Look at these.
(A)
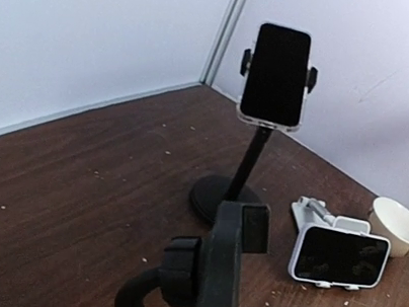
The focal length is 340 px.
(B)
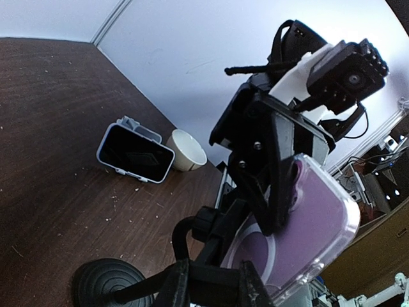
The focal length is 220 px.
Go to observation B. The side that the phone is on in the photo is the left.
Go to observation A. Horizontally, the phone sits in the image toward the right.
